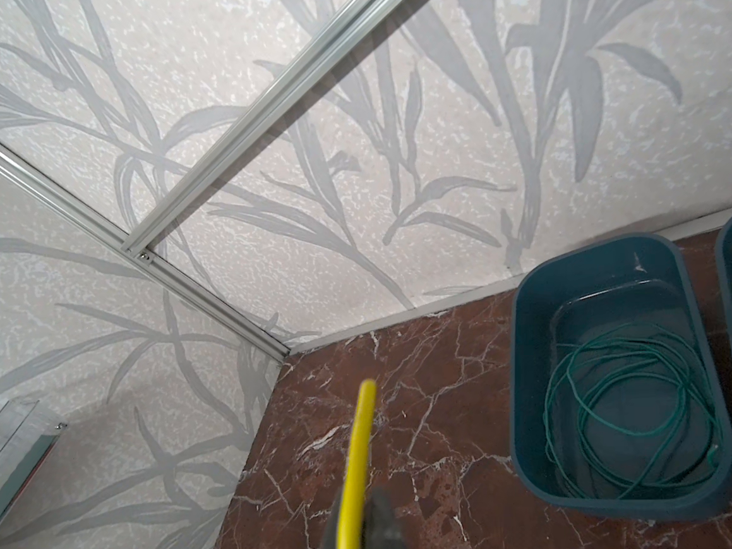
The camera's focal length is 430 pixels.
> need distance the surface at column 110, row 312 to the surface at column 429, row 547
67.2 centimeters
> Estimate the camera's range to the surface at column 29, row 70.
58.1 centimeters
> What's the camera depth reading for the surface at column 454, row 59?
43.6 centimeters
> whether the surface at column 371, row 16 is farther from the viewer than the surface at column 429, row 547
Reply YES or NO.
NO
> How far off is the surface at column 110, row 312 from whoever took this picture?
79.7 centimeters
> What's the z-distance of the surface at column 5, row 335 from the camera?
67.9 centimeters
